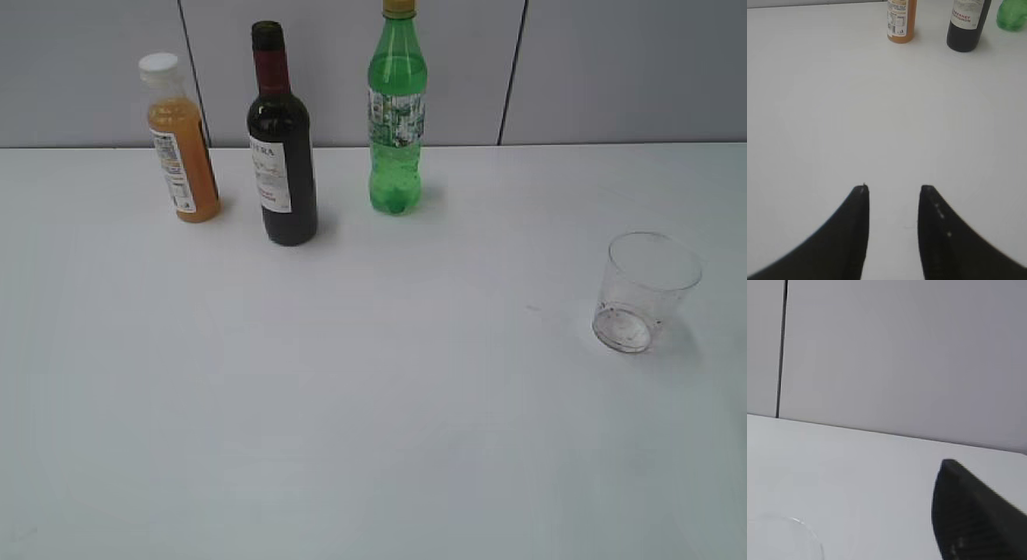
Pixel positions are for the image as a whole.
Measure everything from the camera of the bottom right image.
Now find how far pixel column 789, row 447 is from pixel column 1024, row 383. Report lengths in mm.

324 millimeters

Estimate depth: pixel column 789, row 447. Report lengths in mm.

491 millimeters

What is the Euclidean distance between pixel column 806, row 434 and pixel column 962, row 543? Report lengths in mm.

438 millimeters

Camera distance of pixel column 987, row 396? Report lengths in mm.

554 millimeters

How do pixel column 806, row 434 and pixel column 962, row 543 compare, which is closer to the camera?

pixel column 962, row 543

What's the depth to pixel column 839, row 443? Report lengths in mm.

520 millimeters

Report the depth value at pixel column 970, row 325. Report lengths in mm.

500 millimeters

